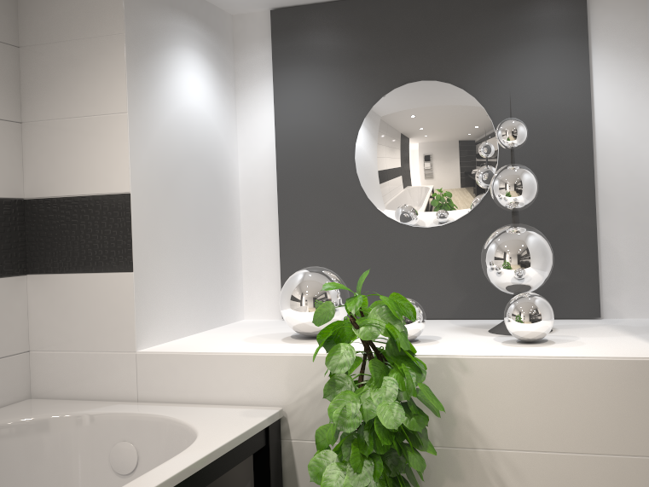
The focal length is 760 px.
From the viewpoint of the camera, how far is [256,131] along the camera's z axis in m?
3.44

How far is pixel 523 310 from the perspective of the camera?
2.41 metres

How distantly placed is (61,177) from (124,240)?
343 mm

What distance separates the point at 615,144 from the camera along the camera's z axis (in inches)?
115

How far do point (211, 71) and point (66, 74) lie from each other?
2.24 feet

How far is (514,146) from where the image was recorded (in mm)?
2696

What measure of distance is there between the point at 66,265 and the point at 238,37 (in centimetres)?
133

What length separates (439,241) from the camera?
3.15 metres

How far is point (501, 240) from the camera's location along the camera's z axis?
266cm

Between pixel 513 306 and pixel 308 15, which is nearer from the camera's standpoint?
pixel 513 306

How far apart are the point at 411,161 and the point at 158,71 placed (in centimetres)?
106

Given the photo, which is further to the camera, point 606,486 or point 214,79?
point 214,79

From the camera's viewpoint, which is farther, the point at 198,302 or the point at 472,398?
the point at 198,302

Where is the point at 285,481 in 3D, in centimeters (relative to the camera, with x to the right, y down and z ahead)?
(-13, 78, 252)

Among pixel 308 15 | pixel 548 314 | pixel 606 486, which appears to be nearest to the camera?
pixel 606 486

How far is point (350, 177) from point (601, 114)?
107cm

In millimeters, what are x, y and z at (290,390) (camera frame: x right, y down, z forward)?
(-110, 479, 2505)

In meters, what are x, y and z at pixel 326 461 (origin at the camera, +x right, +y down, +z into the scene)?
(0.01, 0.61, 2.13)

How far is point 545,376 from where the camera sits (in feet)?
7.28

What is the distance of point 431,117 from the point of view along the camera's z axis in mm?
3093

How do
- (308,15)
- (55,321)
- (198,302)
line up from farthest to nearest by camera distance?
(308,15)
(198,302)
(55,321)

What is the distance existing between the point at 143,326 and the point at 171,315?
0.62 ft

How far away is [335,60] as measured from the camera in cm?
327
